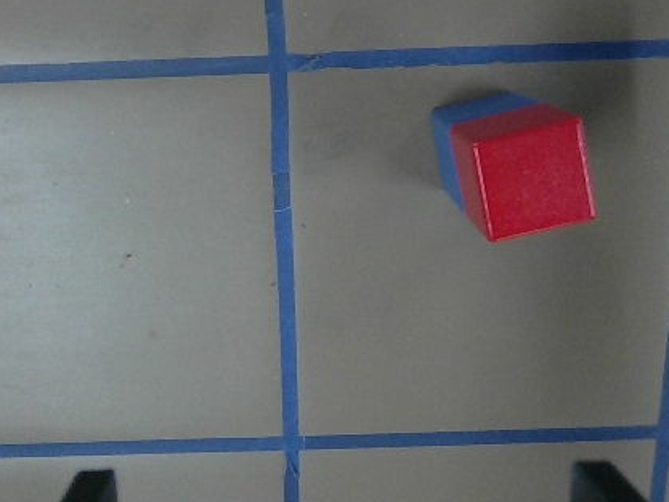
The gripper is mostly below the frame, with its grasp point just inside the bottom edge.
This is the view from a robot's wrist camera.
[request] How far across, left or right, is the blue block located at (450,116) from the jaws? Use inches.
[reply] 2.9 inches right to line up with the blue block located at (450,116).
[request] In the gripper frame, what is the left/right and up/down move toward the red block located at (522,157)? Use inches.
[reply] To line the gripper up with the red block located at (522,157) in its own frame, it should move 3.6 inches right and 2.5 inches up.
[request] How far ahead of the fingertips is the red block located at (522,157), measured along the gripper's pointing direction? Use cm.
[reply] Estimated 17.8 centimeters.
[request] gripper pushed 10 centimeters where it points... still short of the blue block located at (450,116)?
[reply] yes
